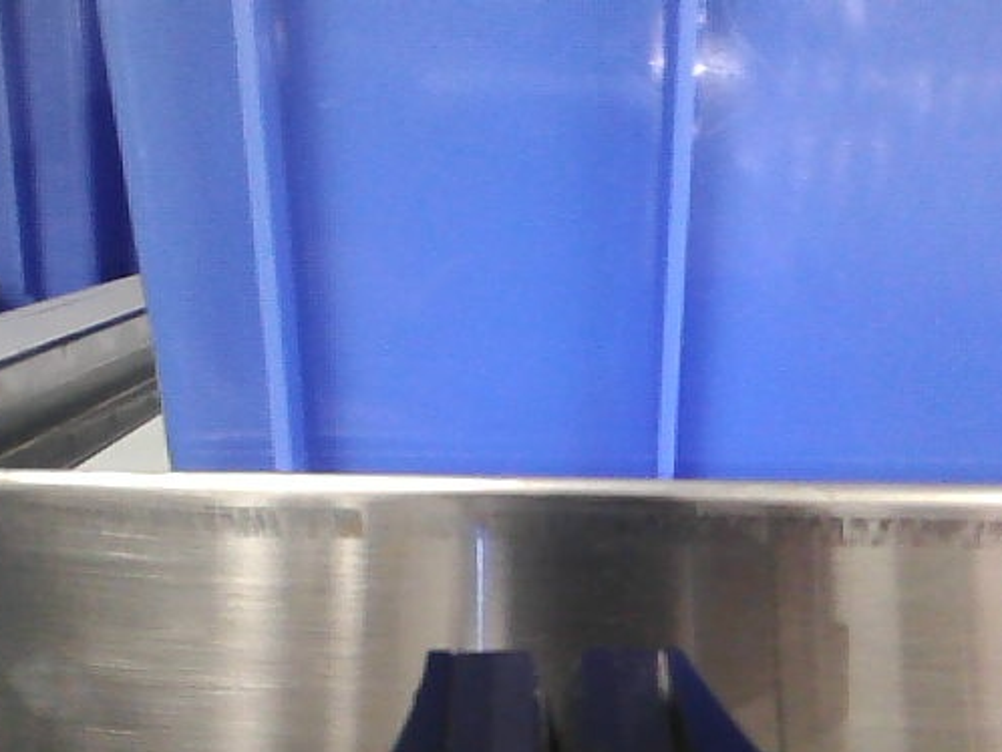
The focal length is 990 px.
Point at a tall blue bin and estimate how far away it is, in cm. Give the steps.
Location: (399, 200)
Edge pixels: (139, 238), (658, 238)
Size in pixels = 658 − 139 = 519 px
True size ≈ 10.4 cm
Distance = focal length × true size / size in pixels = 990 × 10.4 / 519 = 19.8 cm
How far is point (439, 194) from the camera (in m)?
0.187
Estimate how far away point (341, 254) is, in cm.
19.2
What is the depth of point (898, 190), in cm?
18.4
